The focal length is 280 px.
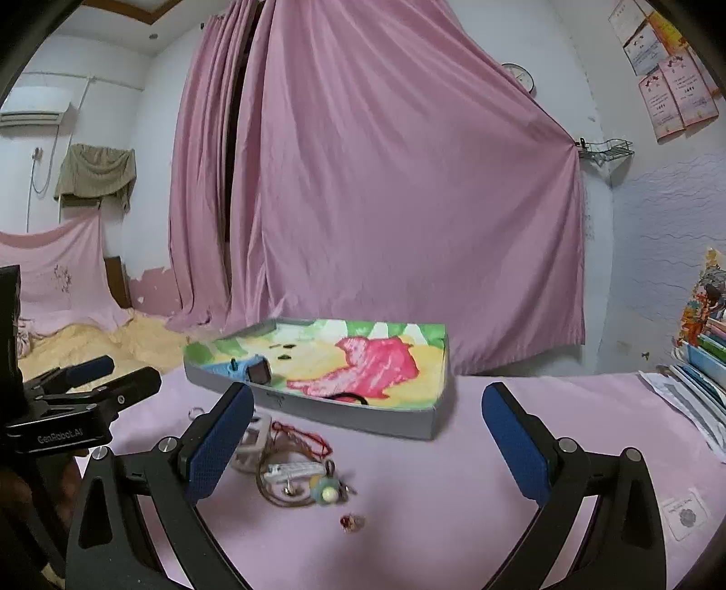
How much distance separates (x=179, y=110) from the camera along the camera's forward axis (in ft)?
4.310

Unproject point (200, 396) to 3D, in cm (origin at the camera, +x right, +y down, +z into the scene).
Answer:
(-21.3, 11.8, 30.3)

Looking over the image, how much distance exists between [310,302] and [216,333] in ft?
1.971

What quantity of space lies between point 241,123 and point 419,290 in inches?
45.87

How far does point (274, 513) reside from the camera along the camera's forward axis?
0.509 feet

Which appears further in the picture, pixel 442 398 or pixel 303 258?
pixel 303 258

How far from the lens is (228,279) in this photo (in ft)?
4.739

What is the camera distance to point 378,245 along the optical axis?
1.076 metres

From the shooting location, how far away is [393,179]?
103.1cm

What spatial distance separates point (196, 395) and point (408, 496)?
287mm

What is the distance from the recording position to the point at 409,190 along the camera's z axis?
3.365 ft

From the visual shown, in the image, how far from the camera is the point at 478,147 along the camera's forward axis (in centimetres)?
91.3

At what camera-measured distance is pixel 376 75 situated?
0.930 meters

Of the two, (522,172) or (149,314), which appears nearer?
(522,172)

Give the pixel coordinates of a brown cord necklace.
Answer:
(282, 493)

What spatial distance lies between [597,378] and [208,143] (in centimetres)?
181.2

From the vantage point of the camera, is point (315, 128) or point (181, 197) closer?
point (315, 128)

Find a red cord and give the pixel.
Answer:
(302, 436)

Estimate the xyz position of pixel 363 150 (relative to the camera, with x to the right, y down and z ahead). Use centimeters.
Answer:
(-0.6, -64.8, 103.6)

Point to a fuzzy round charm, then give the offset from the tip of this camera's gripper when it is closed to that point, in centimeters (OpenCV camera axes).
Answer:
(327, 491), offset (-2.8, 9.6, 3.7)
